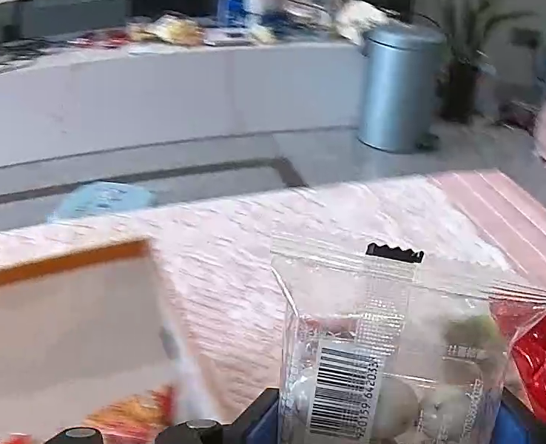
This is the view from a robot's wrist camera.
Work out how far the point at (231, 244) is from the camera's viewpoint. Roughly is fine.
Answer: 2 ft
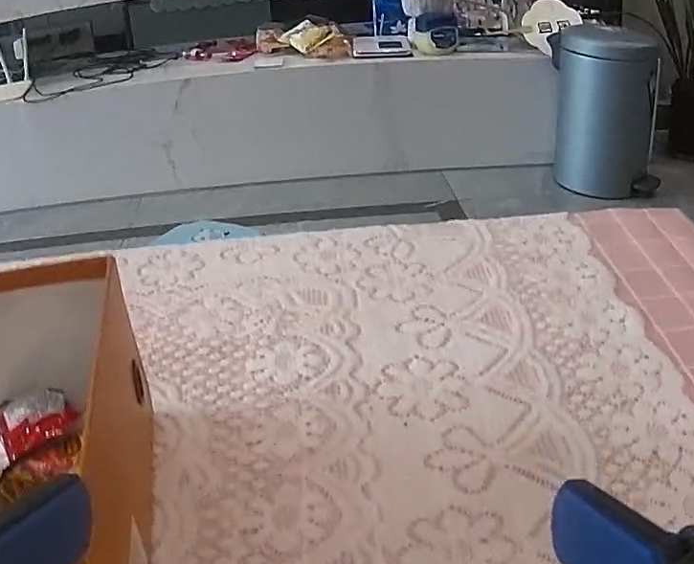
Work out how far the point at (565, 121) is from the camera's viewpoint.
a) 11 ft
b) 42 ft
c) 21 ft
d) 5 ft
Answer: d) 5 ft
